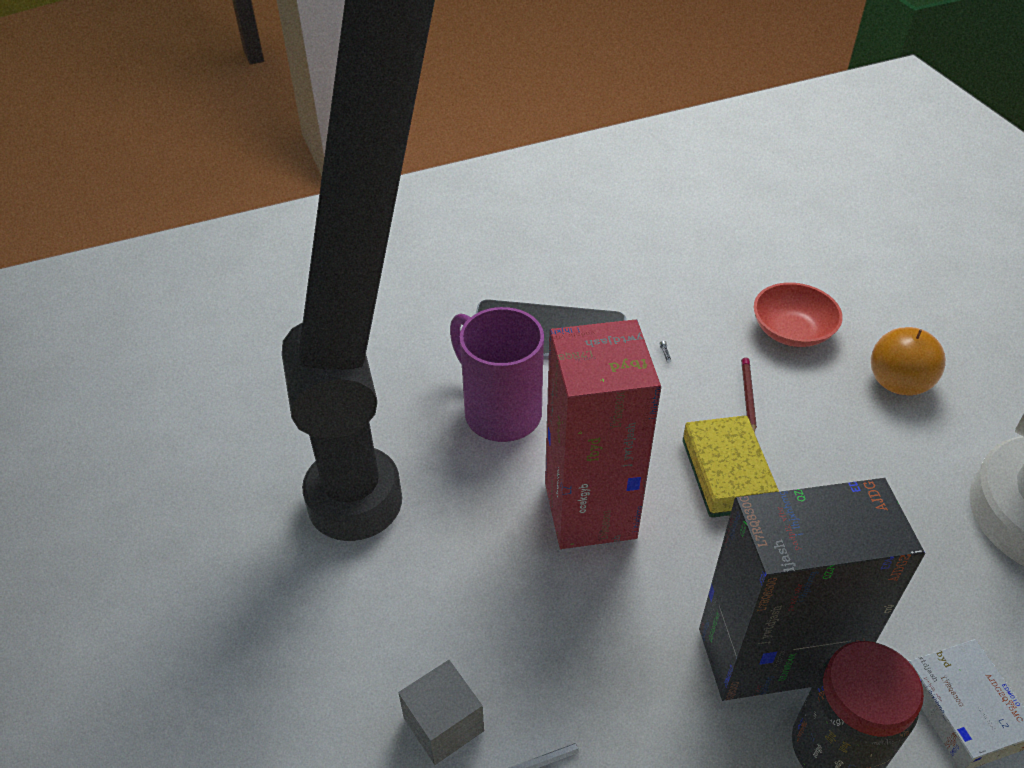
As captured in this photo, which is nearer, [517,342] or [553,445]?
[553,445]

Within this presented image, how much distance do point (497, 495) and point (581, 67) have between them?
226.8 cm

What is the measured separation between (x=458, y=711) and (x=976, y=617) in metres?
0.415

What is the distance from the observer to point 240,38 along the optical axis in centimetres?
297.5

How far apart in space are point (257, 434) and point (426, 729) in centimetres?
35.0

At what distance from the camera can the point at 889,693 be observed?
59.7 cm

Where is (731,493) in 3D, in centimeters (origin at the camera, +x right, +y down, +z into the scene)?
(18.5, 9.2, 80.1)

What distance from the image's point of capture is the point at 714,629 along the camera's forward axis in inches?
27.54

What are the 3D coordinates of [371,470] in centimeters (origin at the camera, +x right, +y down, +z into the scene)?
(-11.5, 7.1, 77.8)

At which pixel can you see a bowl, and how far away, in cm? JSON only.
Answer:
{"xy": [797, 314], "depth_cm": 98.3}

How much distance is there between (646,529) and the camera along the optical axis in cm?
80.7

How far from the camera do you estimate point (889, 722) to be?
1.916 feet

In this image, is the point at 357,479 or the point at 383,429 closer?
the point at 357,479

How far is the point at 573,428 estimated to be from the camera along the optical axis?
26.82 inches

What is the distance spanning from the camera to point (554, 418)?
73.3cm

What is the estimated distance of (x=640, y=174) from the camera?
1162 mm

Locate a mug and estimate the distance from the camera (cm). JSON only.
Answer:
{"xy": [500, 387], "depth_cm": 82.1}

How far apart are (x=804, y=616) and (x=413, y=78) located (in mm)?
417

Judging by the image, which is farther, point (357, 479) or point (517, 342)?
point (517, 342)
